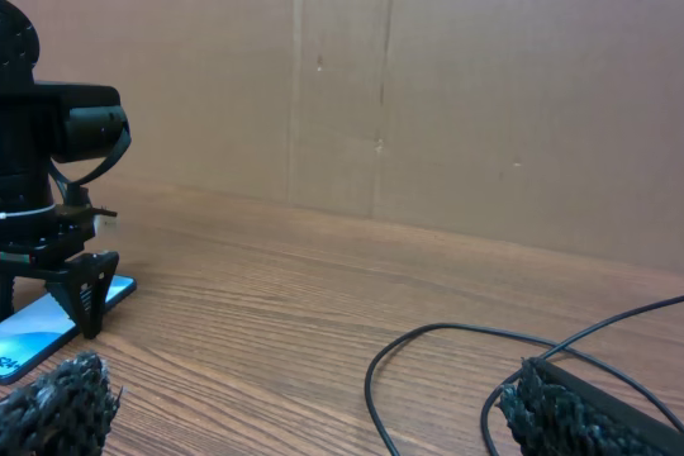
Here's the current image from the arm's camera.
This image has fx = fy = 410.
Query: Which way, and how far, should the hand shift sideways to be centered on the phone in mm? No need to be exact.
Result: Estimate: 272 mm to the left.
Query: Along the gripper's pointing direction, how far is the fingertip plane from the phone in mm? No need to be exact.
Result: 214 mm or so.
